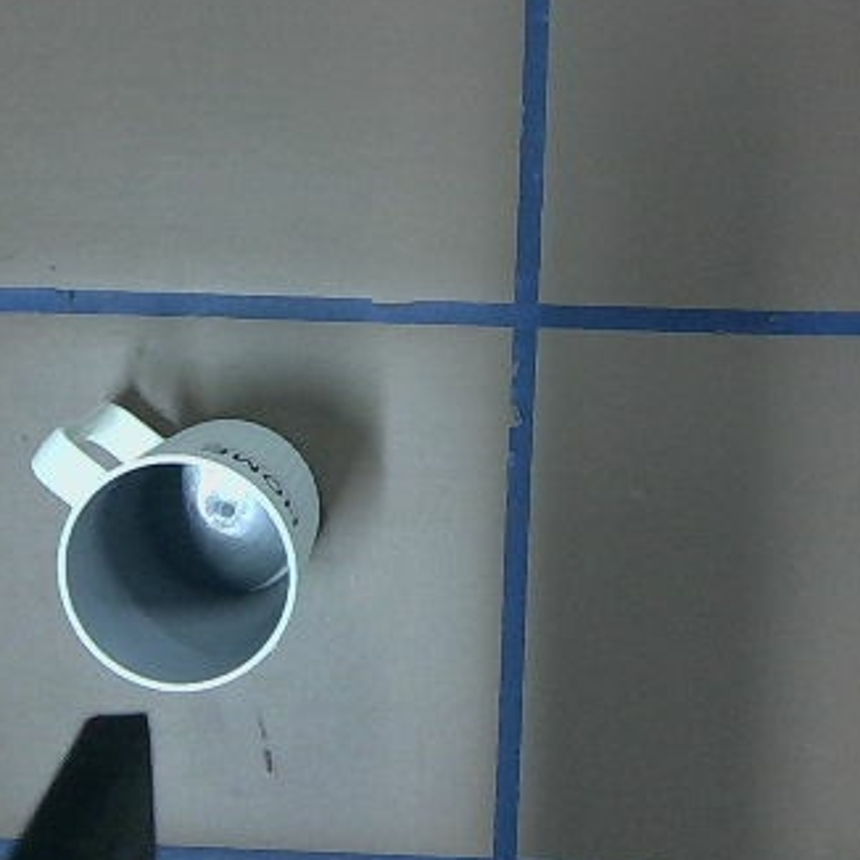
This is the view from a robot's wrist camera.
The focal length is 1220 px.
How far in the gripper's pointing direction does the cup @ (188, 536) lie beyond the fingertips?
(A) 71.7 cm
(B) 146.4 cm
(C) 35.1 cm
(C) 35.1 cm
In image terms, is the cup @ (188, 536) left of the end effector?
(A) No
(B) Yes
(B) Yes
